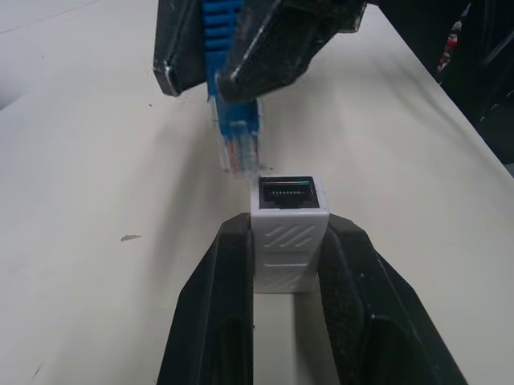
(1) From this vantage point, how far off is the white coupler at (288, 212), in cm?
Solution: 7.9 centimeters.
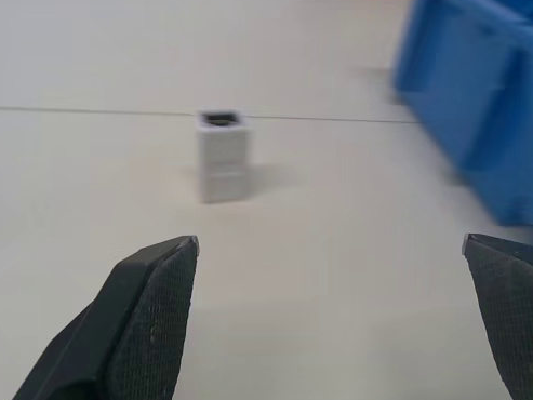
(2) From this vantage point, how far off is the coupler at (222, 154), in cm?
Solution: 17.0 centimeters.
